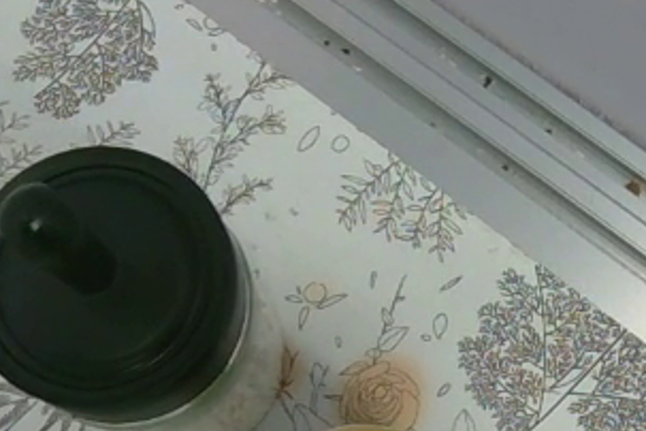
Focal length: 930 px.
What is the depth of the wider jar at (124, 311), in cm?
21.2
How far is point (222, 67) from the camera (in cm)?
33.5
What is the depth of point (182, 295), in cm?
20.5
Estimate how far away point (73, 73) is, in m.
0.335
